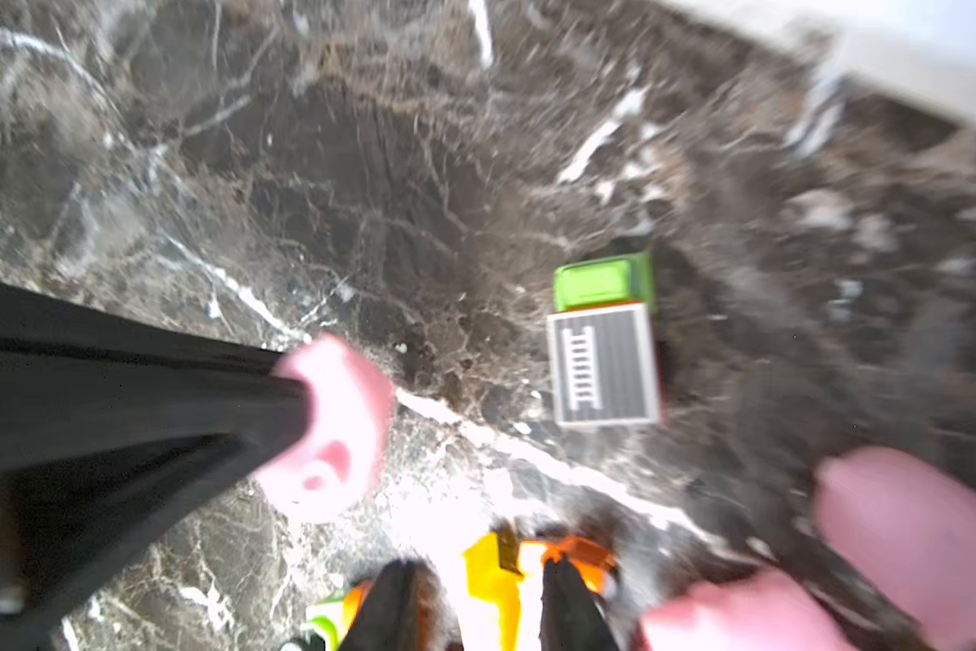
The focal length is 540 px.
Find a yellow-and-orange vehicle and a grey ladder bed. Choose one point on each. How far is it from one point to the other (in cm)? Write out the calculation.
Yellow-and-orange vehicle: pixel (497, 603), depth ~ 15.7 cm
Grey ladder bed: pixel (602, 338), depth ~ 14.2 cm
Offset across the image ~ 7.9 cm
Depth offset = 15.7 - 14.2 = 1.5 cm
Straight-line distance = sqrt(offset across the image**2 + depth offset**2) = sqrt(7.9**2 + 1.5**2) = 8.0 cm
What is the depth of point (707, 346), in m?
0.17
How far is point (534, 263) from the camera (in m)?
0.19
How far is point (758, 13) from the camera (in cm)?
11.7
